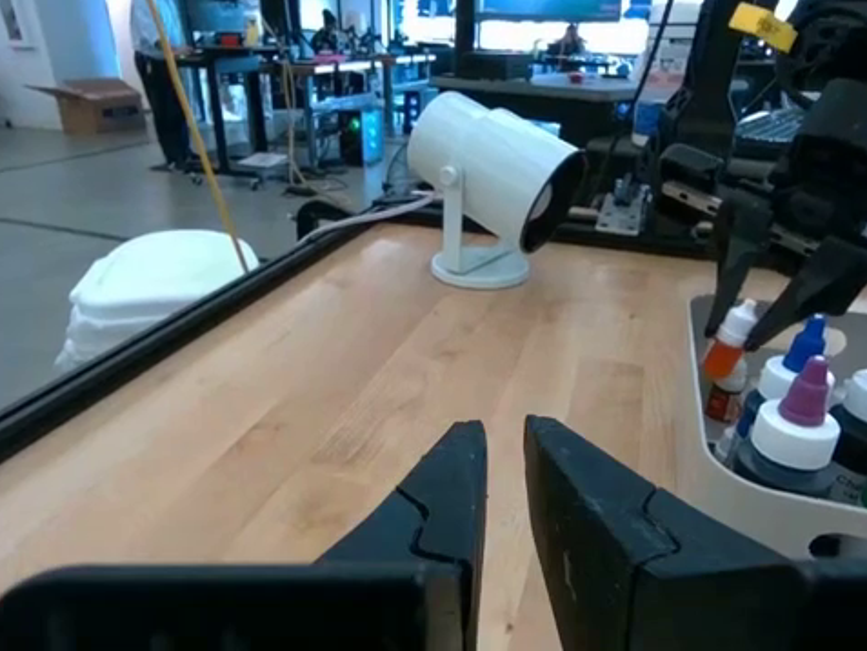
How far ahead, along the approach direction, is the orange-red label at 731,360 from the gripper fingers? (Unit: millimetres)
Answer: It's 209 mm.
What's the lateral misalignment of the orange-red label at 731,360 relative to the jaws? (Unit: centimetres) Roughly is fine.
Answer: Should be 15 cm right.
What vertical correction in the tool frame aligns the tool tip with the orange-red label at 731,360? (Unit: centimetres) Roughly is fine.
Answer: It's 7 cm down.
